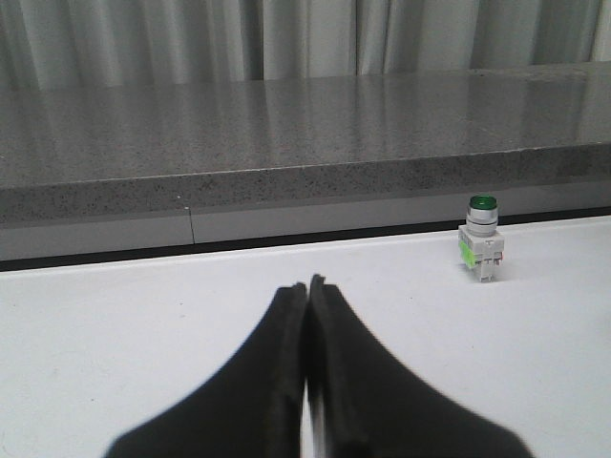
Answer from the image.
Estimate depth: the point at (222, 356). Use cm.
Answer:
37.8 centimetres
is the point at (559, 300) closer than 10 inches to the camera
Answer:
No
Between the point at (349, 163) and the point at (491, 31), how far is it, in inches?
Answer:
34.6 inches
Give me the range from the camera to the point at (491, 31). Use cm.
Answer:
117.7 centimetres
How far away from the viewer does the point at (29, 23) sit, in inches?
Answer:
38.6 inches
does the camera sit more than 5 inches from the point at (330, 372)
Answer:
No
